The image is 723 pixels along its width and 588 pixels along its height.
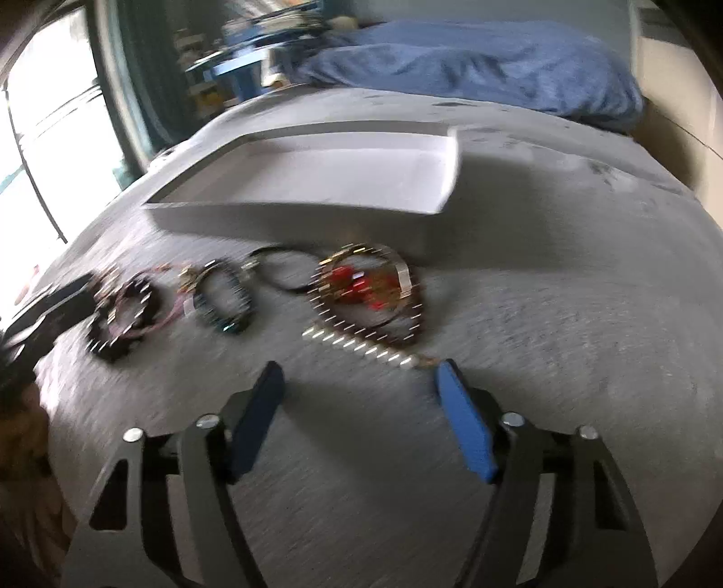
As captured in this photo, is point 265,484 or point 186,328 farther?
point 186,328

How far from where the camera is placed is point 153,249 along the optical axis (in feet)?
0.742

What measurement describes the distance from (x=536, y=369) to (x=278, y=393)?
11.7 cm

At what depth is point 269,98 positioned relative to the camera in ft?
2.253

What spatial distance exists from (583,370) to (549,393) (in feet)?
0.088

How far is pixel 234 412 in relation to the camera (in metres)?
0.082

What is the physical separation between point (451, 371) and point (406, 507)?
0.181 ft

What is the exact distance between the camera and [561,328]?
0.390 ft

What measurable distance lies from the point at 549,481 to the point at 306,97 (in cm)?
101.7

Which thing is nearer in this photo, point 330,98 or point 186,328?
point 186,328

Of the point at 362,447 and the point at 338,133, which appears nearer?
the point at 362,447

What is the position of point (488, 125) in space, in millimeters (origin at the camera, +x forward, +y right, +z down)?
(373, 224, -293)

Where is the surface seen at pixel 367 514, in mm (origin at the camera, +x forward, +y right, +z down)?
(79, 3, 80)

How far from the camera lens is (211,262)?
0.184 m

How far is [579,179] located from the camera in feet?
0.761

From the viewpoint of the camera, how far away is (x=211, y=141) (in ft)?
1.599

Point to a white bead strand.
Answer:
(362, 346)

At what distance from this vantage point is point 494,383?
10.8 centimetres
